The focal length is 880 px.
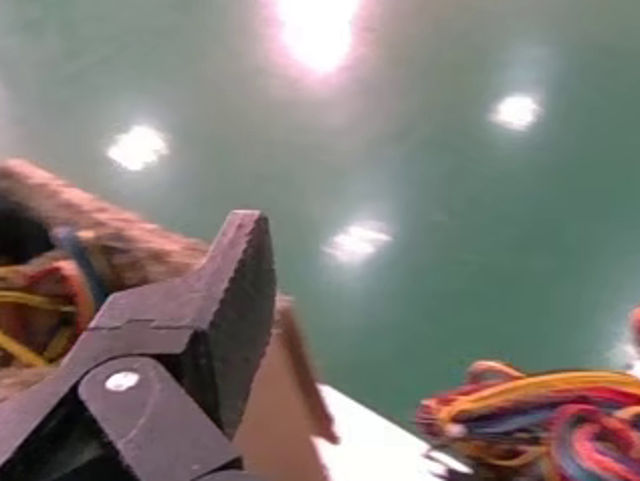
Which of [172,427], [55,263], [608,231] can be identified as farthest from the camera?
[608,231]

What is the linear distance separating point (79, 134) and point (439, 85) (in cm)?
92.0

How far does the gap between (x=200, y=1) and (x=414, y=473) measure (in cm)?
253.5

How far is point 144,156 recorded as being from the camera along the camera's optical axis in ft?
7.311

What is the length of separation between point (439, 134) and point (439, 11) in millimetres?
678

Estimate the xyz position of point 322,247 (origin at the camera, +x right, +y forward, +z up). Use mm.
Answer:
(11, 1868, -13)

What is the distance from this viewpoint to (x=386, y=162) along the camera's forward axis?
207.7cm

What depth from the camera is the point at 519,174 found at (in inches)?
77.45

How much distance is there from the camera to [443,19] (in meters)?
2.596

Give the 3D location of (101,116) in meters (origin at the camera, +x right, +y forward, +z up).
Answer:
(-0.550, 2.391, 0.325)

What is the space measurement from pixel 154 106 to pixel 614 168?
3.945 feet

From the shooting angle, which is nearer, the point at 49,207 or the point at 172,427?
the point at 172,427

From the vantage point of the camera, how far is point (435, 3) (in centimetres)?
268.0

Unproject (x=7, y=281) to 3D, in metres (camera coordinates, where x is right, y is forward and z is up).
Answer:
(-0.164, 0.507, -0.021)

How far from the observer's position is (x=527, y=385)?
367mm

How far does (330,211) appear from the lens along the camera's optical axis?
1962 millimetres

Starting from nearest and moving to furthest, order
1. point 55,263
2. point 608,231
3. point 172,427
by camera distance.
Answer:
point 172,427, point 55,263, point 608,231

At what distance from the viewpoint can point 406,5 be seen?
2700mm

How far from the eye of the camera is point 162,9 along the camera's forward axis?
9.303 feet

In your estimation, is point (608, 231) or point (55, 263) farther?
point (608, 231)

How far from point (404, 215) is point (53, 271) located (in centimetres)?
144.9

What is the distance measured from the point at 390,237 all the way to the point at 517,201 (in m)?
0.293
